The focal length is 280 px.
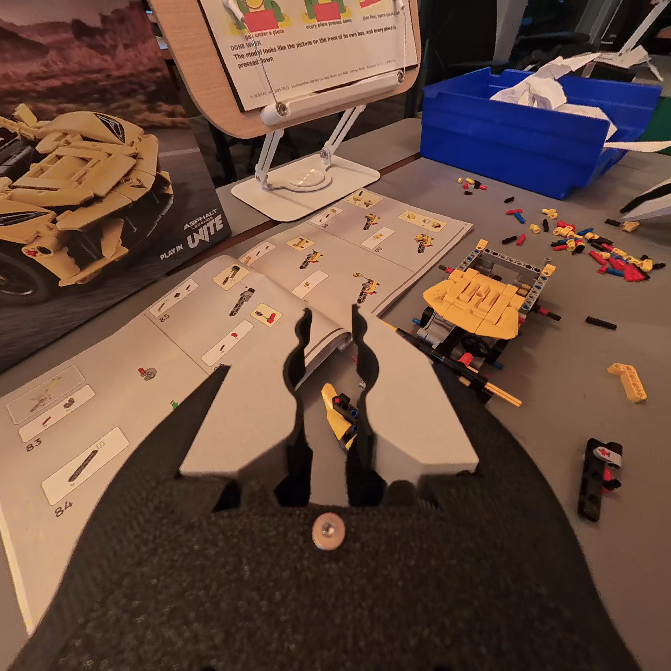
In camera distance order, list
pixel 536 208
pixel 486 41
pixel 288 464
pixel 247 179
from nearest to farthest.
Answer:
1. pixel 288 464
2. pixel 536 208
3. pixel 247 179
4. pixel 486 41

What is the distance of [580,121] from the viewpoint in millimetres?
352

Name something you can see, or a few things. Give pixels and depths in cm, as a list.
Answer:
- document stand (210, 77): 27.1 cm
- yellow angled beam (628, 387): 22.7 cm
- blue bin (508, 145): 42.7 cm
- open instruction booklet (254, 290): 29.9 cm

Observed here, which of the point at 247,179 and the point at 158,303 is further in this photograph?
the point at 247,179

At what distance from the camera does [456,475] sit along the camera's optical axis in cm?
6.3

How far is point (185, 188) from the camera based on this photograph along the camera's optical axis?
31.9 centimetres

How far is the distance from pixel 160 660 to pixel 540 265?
41.6 centimetres

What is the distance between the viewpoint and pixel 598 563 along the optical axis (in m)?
0.164

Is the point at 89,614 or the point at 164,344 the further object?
the point at 164,344

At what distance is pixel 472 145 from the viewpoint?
46.5 centimetres

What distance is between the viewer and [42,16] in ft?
0.652

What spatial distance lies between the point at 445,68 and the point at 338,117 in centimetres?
179.2

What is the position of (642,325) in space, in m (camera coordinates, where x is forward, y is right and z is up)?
(0.271, 0.295, 0.010)

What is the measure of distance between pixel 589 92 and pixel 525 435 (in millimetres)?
615

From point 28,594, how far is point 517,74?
89.6cm

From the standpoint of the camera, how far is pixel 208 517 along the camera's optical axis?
2.02 inches

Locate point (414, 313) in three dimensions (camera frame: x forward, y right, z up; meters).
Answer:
(0.292, 0.082, 0.023)

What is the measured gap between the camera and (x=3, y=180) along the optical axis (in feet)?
0.702
